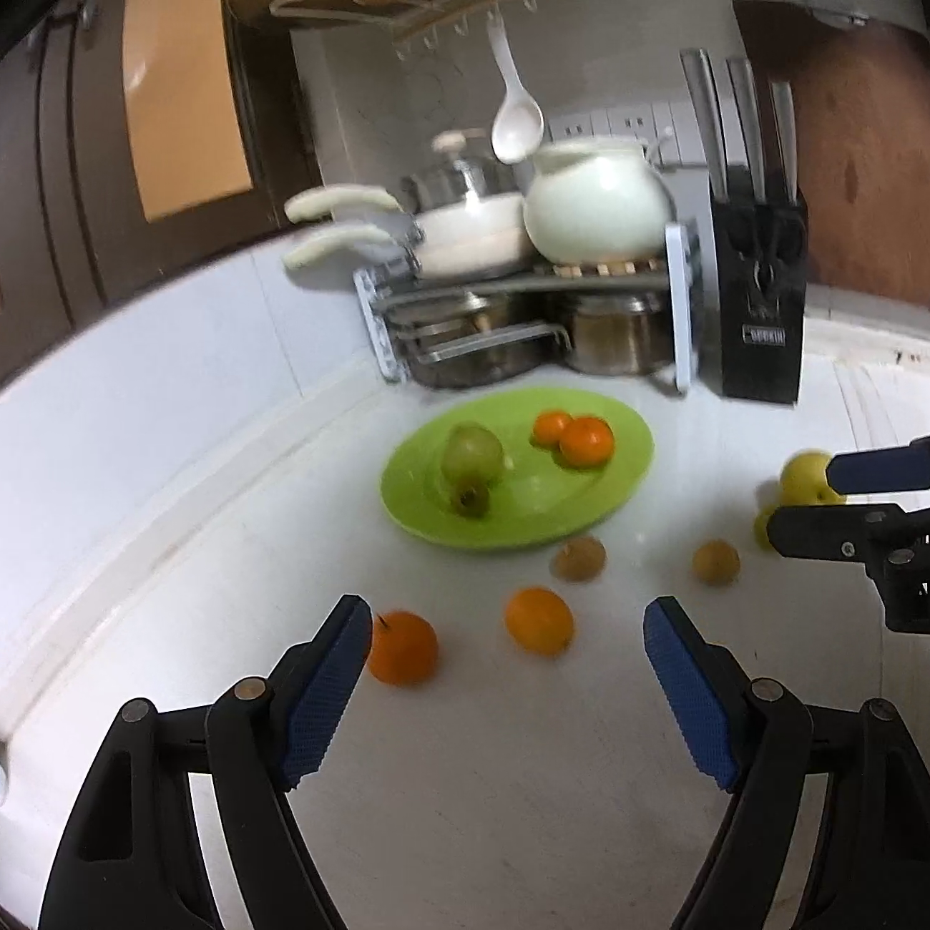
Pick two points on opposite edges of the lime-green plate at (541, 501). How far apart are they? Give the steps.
Physical size ~ 21.5 cm
Edge pixels: (381, 495), (652, 441)
Apparent size = sqrt((652 - 381)**2 + (495 - 441)**2) = 276 px
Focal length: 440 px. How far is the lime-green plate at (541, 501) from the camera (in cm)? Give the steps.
Distance from the camera = focal length * physical size / apparent size = 440 * 21.5 / 276 = 34.3 cm
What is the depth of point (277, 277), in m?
0.430
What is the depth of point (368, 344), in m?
0.576
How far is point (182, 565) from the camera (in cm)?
34.3
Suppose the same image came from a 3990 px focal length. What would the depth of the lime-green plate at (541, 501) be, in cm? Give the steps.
Distance from the camera = focal length * physical size / apparent size = 3990 * 21.5 / 276 = 310.8 cm
